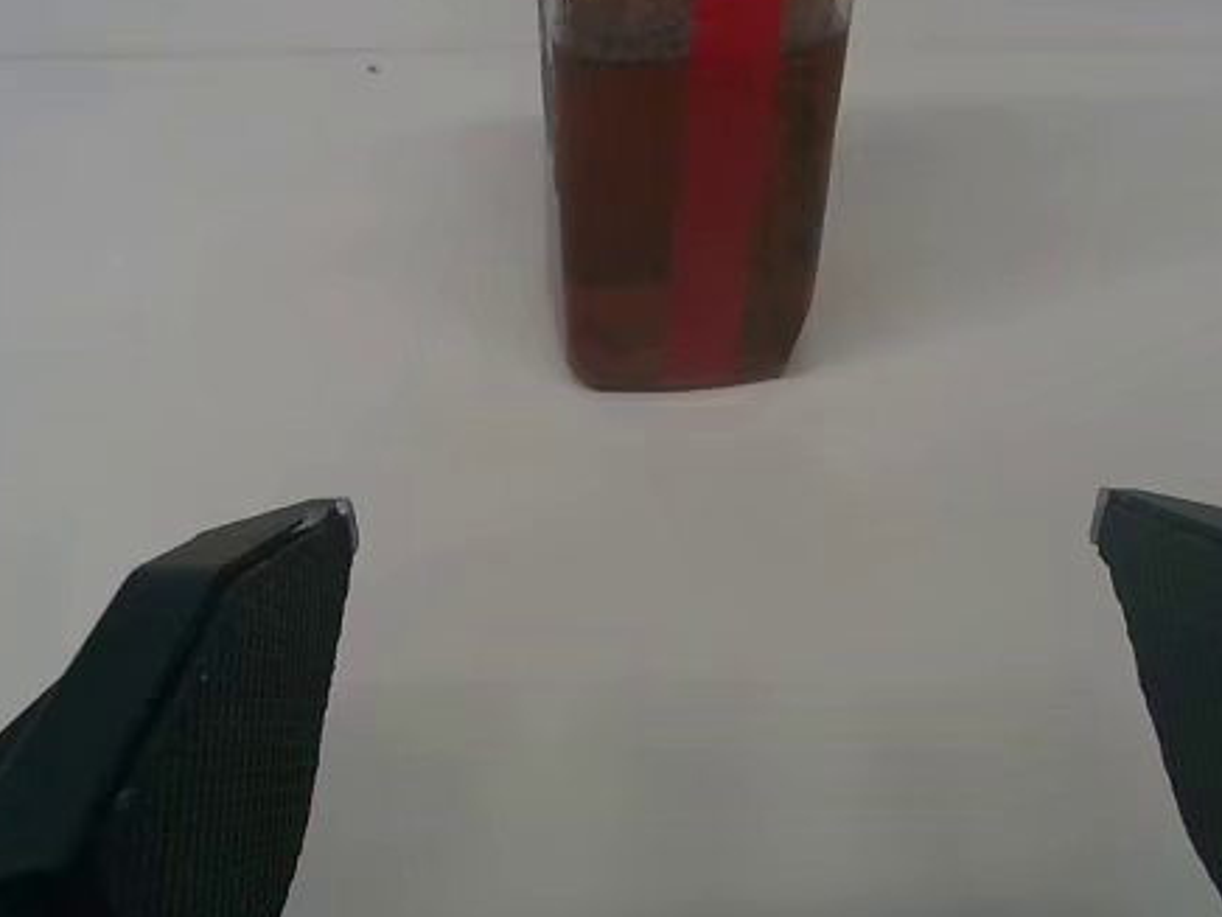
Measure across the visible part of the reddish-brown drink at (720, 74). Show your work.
Physical span ≈ 4.3 cm
Endpoints: (542, 74), (842, 74)
Span in pixels = 842 − 542 = 300 px
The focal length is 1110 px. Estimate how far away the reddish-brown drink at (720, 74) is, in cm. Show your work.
Depth = focal length × physical span ÷ span in pixels = 1110 × 4.3 ÷ 300 = 15.9 cm
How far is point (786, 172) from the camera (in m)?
0.162
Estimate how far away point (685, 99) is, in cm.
15.4
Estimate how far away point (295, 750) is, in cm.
8.6
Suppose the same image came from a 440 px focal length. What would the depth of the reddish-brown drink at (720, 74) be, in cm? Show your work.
Depth = focal length × physical span ÷ span in pixels = 440 × 4.3 ÷ 300 = 6.3 cm
